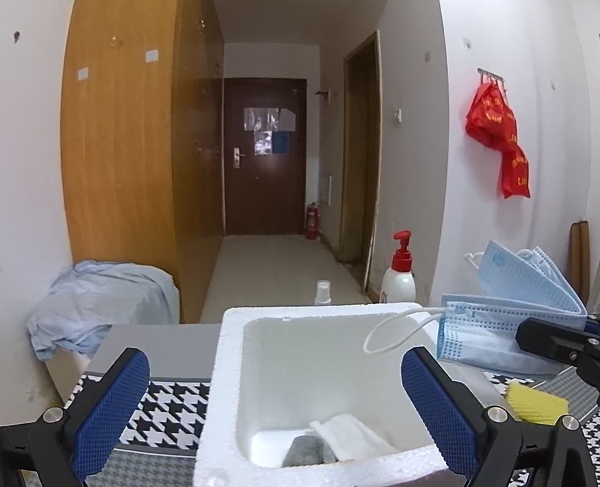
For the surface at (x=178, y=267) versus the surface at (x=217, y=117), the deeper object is the surface at (x=217, y=117).
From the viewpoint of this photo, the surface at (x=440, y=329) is 15.8 cm away.
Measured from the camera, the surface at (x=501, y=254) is 16.0 cm away.
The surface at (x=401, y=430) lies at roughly 22.9 cm from the camera.
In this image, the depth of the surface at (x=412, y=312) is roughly 24.2 cm.
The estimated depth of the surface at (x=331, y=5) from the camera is 219.9 cm.
